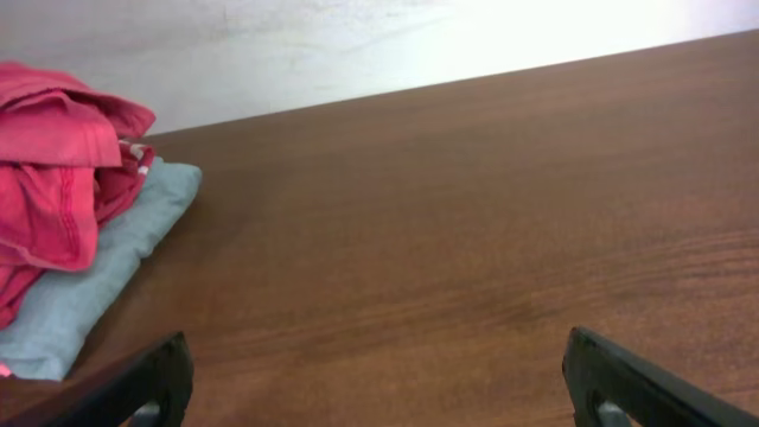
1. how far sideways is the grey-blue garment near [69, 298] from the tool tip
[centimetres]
Left by 22.6 cm.
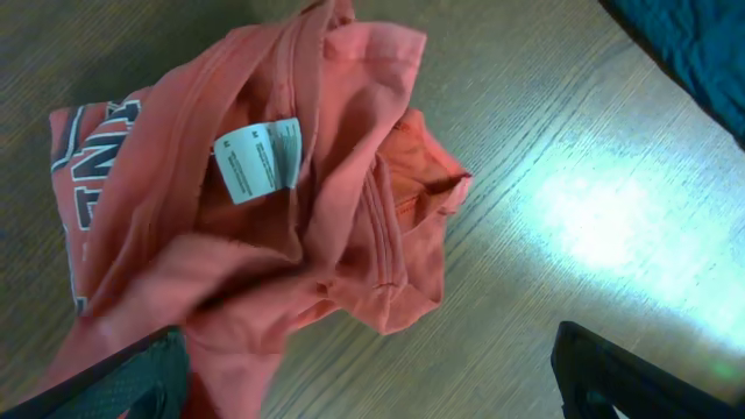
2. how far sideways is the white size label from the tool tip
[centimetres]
Left by 5.1 cm.
